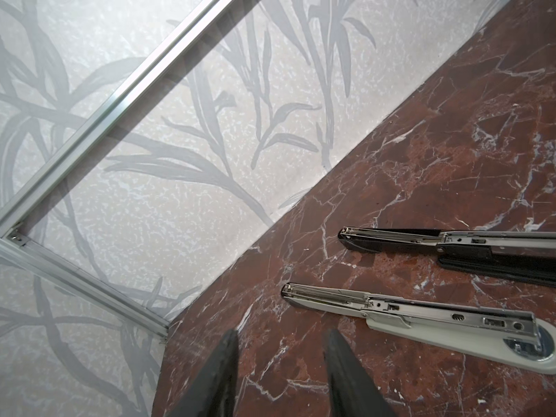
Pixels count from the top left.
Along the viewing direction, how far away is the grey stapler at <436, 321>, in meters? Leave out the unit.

0.212

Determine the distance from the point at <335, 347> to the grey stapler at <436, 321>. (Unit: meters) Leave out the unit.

0.189

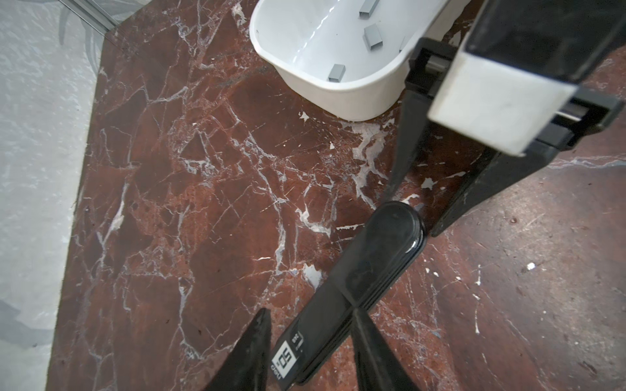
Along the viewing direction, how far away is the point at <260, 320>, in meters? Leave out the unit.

0.083

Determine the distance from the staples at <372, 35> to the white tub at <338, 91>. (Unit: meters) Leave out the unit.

0.120

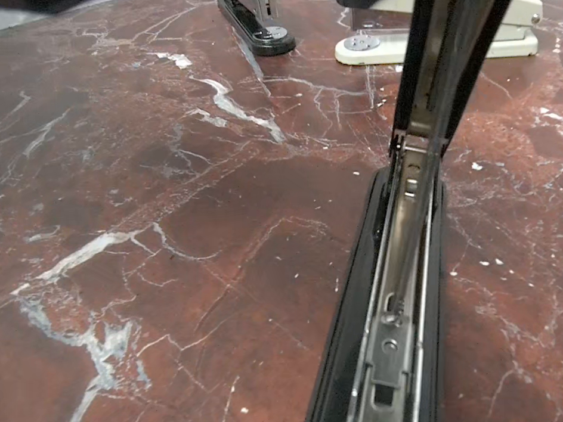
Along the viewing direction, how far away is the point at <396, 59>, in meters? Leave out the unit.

0.307

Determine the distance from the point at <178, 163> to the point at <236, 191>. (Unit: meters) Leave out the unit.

0.050

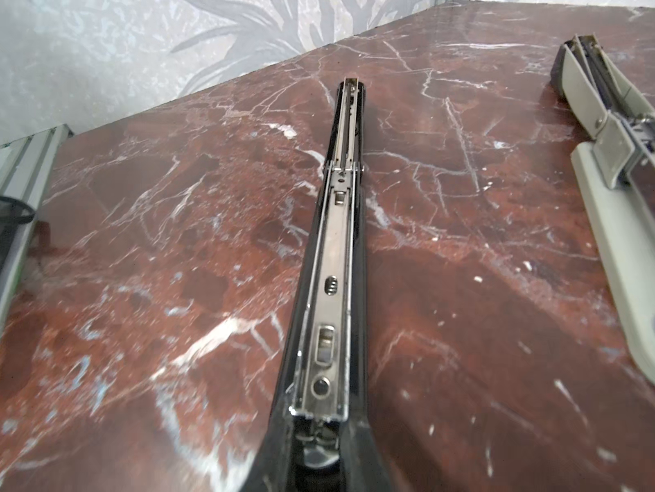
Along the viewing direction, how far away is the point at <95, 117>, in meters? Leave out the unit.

0.409

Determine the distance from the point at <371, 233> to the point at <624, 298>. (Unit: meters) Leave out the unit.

0.112

